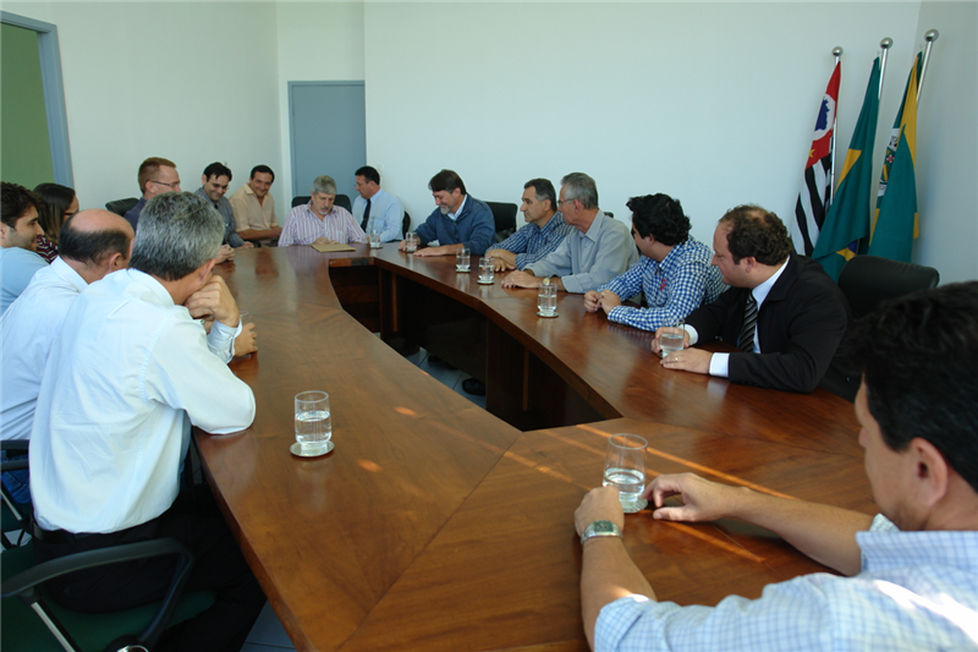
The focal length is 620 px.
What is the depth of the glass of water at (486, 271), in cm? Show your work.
Edges: (487, 254), (484, 284)
Physical size ≈ 17.2 cm
Apparent size = sqrt((487 - 484)^2 + (284 - 254)^2) = 30 px
Depth = focal length * physical size / apparent size = 620 * 17.2 / 30 = 355.5 cm
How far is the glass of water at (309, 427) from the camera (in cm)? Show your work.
Edges: (311, 390), (311, 457)
Physical size ≈ 15.6 cm
Apparent size = 457 - 390 = 67 px
Depth = focal length * physical size / apparent size = 620 * 15.6 / 67 = 144.4 cm
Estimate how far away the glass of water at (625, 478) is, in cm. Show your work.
Edges: (626, 433), (624, 513)
Physical size ≈ 15.8 cm
Apparent size = sqrt((626 - 624)^2 + (513 - 433)^2) = 80 px
Depth = focal length * physical size / apparent size = 620 * 15.8 / 80 = 122.5 cm
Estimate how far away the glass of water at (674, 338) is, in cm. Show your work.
Edges: (660, 347), (689, 334)
Physical size ≈ 11.2 cm
Apparent size = sqrt((689 - 660)^2 + (347 - 334)^2) = 32 px
Depth = focal length * physical size / apparent size = 620 * 11.2 / 32 = 217.0 cm
